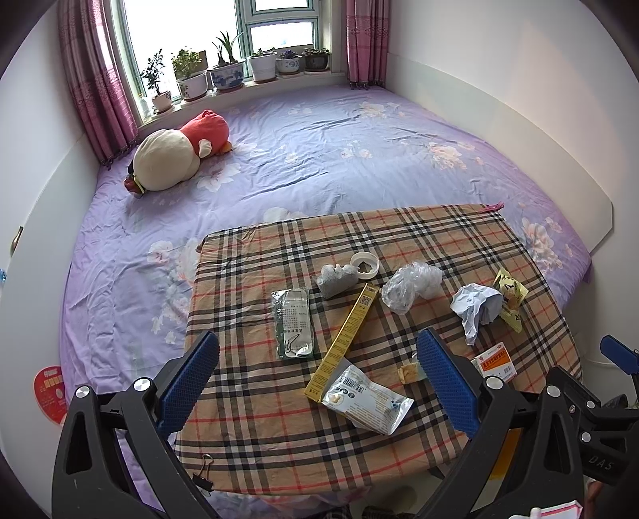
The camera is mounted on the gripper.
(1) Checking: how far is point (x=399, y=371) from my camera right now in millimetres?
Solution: 235
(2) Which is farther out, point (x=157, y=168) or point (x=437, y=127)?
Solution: point (x=437, y=127)
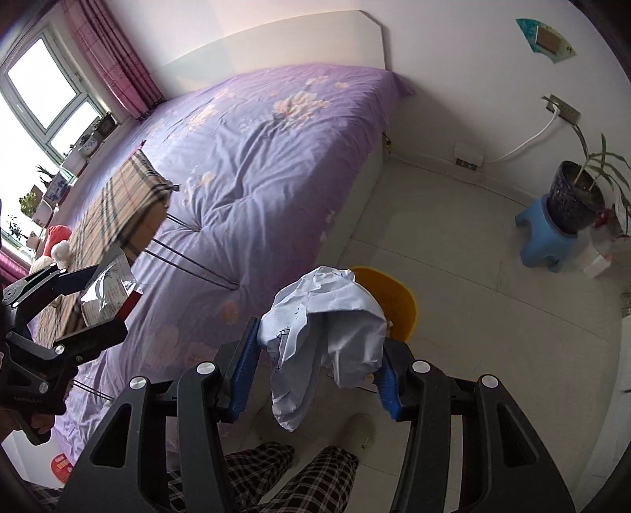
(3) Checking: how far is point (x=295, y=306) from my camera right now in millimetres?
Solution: 95
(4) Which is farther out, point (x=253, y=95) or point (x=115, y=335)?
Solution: point (x=253, y=95)
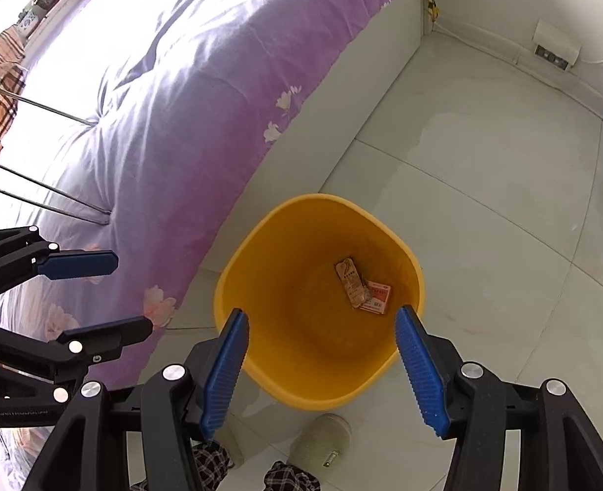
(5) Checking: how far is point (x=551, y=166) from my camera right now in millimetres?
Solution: 573
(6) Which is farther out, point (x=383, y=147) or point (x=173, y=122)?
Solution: point (x=383, y=147)
